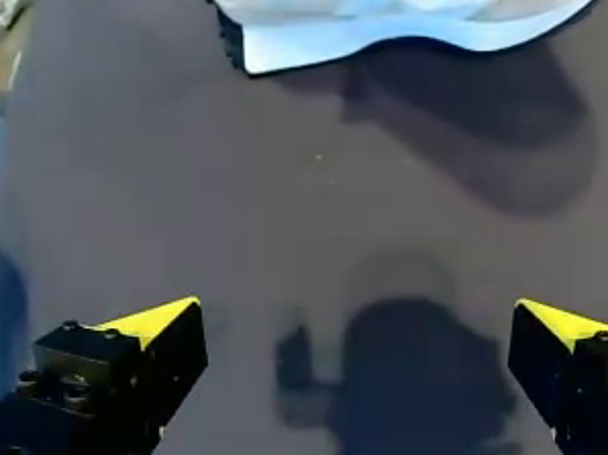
Comparing the spot at pixel (164,147) with the spot at pixel (392,188), the nearer to the camera is the spot at pixel (392,188).
Comparing the spot at pixel (111,341) with the spot at pixel (376,160), the nearer to the camera is the spot at pixel (111,341).
Comparing the spot at pixel (25,241) with the spot at pixel (419,339), the nearer to the camera is the spot at pixel (419,339).
The segment joining the spot at pixel (392,188) and the spot at pixel (227,237) has a length of 11cm.
The distance from the spot at pixel (111,341) to the spot at pixel (25,241) is 29cm.
The photo places the spot at pixel (227,237) at a depth of 27cm.
As the crow flies, the spot at pixel (419,339) to the spot at pixel (164,147) is 21cm.
